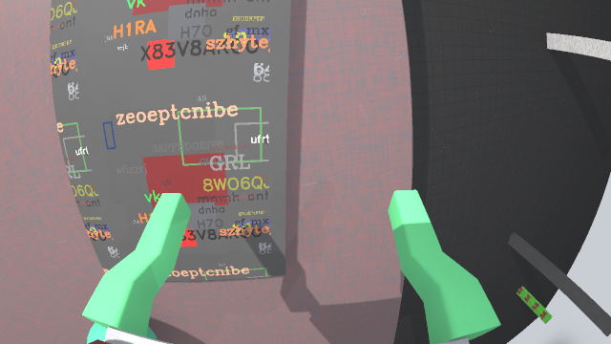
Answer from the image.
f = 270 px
Question: Estimate how far from the lens the book at [177, 125] is.
A) 0.615 m
B) 0.122 m
C) 0.209 m
D) 0.359 m
Answer: B

Question: For my depth test, please say which of the surface at [341, 189] and the surface at [74, 95] is the farther object.
A) the surface at [74, 95]
B) the surface at [341, 189]
Answer: B

Question: The surface at [158, 155] — depth?
A) 0.125 m
B) 0.051 m
C) 0.197 m
D) 0.080 m
Answer: A

Question: quick q: the surface at [308, 214] under 0.3 m from the cam?
A) Yes
B) No
Answer: A

Question: whats closer to the camera the surface at [195, 196] or the surface at [581, 113]
A) the surface at [581, 113]
B) the surface at [195, 196]
Answer: B

